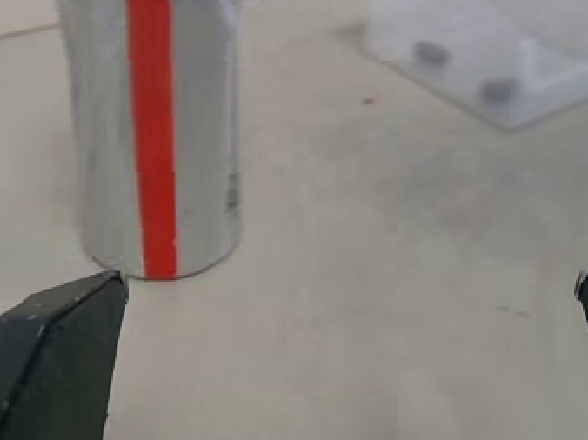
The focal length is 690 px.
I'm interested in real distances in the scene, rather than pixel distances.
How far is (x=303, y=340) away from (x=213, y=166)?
0.06 meters

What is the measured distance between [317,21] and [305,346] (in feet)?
0.73

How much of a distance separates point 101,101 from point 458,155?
0.15 m

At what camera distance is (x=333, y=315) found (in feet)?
0.65

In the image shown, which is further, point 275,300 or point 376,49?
point 376,49

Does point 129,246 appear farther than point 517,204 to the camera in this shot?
No

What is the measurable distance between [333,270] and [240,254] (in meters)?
0.03

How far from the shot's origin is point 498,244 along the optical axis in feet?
0.75

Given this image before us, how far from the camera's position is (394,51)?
336 millimetres

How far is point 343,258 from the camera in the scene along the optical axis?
0.22 meters

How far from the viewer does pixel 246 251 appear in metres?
0.22

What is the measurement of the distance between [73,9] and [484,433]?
0.14 m

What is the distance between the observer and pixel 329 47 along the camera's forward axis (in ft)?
1.11

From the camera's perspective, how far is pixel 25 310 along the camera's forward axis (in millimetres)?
78

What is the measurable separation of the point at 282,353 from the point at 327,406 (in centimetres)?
2.1

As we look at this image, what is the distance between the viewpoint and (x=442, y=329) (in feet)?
0.64

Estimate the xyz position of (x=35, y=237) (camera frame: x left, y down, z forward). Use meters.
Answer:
(0.082, 0.006, 0.216)

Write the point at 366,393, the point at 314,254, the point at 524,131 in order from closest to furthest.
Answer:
the point at 366,393 → the point at 314,254 → the point at 524,131

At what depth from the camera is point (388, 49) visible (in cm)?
33.7

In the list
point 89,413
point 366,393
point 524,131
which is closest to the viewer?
point 89,413

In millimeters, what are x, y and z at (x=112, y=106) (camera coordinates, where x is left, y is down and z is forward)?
(45, -28, 172)

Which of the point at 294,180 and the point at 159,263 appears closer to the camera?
the point at 159,263

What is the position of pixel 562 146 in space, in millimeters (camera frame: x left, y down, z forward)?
(-108, -29, 278)
